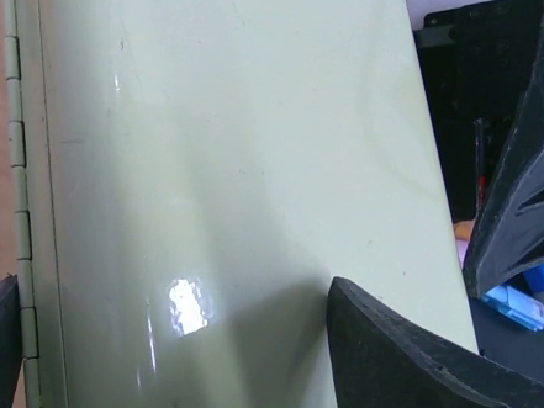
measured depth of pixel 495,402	8 centimeters
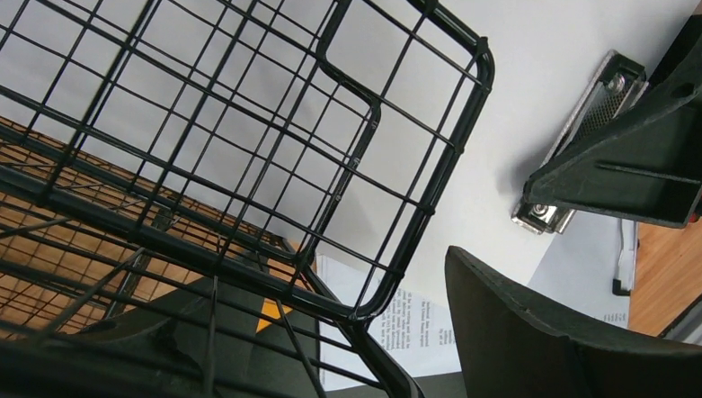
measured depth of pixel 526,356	8 centimeters
